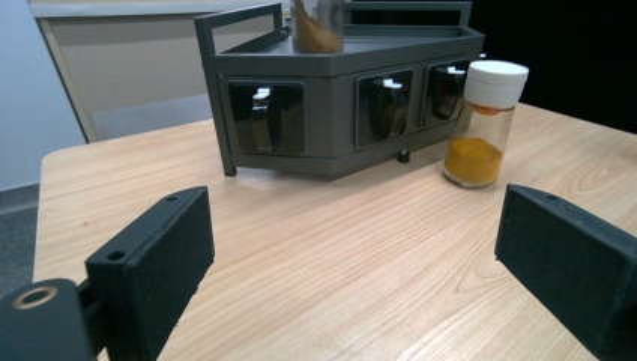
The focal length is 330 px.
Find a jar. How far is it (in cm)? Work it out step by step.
Location: (496, 78)
Endpoints: (458, 116), (508, 130)
Apparent span = sqrt((508 - 458)**2 + (130 - 116)**2) = 52 px
True span ~ 5.6 cm
Depth = focal length * true span / apparent span = 330 * 5.6 / 52 = 35.5 cm
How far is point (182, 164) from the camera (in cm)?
45.8
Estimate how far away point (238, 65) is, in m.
0.332
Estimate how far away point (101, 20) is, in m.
1.291
